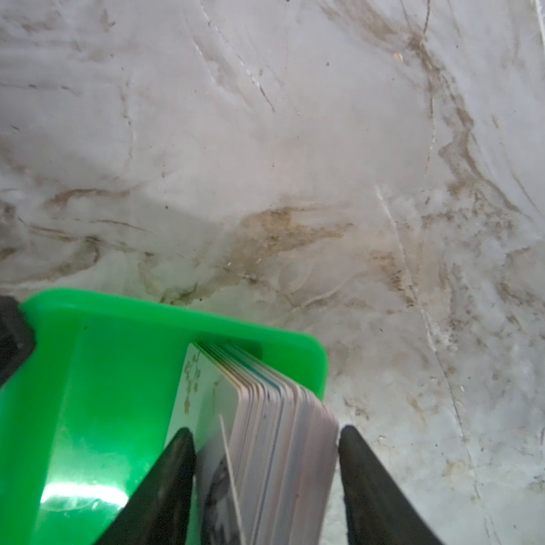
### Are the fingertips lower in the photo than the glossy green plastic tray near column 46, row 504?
No.

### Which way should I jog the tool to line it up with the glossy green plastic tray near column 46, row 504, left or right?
Left.

